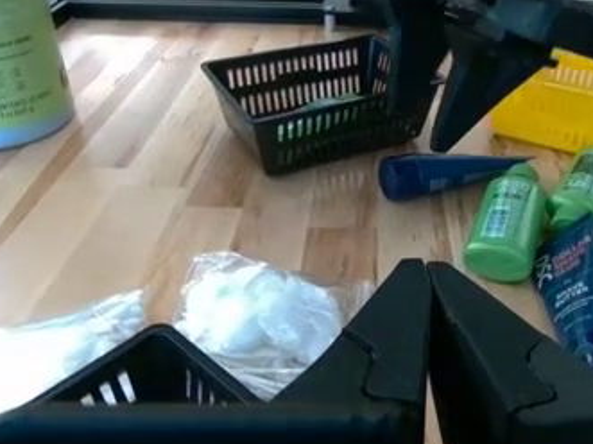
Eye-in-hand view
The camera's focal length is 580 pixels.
To push the black basket at (x=154, y=369) off the farther of the photo's left and right edges, which side of it do I poke, right or left?
a) left
b) right
Answer: a
Would the green bottle at (x=502, y=246) be cut away before the middle if you cropped the photo bit by bit from its left side?
a) no
b) yes
Answer: a
